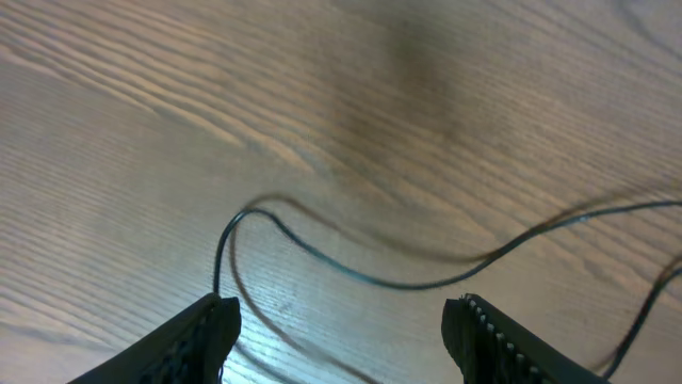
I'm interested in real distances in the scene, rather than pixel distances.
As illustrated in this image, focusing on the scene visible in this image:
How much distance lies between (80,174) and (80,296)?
0.311 ft

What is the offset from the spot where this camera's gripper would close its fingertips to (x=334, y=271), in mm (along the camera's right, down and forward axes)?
(-7, 29, 182)

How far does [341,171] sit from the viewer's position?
0.28m

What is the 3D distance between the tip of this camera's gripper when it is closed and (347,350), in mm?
200

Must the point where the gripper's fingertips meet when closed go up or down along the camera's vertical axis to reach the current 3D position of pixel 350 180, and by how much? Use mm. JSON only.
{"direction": "up", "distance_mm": 43}

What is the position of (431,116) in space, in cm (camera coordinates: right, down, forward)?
(7.4, -6.4, 29.3)

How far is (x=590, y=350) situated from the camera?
28.4cm

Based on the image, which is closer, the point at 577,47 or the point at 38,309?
the point at 38,309

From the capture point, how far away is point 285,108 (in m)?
0.29

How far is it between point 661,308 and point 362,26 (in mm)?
349

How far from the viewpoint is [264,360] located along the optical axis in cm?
26.9

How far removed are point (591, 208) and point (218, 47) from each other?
0.34m

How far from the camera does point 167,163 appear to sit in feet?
0.91

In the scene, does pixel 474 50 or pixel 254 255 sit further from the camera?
pixel 474 50

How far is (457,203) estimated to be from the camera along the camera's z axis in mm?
288

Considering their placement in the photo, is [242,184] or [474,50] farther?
[474,50]

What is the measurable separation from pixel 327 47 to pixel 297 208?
13.8cm

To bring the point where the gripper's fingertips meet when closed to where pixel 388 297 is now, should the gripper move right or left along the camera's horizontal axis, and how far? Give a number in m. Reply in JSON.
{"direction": "right", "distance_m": 0.037}

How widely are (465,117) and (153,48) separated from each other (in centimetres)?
26.6

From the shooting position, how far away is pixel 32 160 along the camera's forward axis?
0.27 metres

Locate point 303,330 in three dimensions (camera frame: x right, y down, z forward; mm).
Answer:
(-32, 109, 272)

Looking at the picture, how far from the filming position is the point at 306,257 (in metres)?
0.28

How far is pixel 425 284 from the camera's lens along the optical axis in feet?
0.92

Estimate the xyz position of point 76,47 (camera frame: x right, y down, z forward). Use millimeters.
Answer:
(-219, -118, 280)

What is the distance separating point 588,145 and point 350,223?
0.22 meters
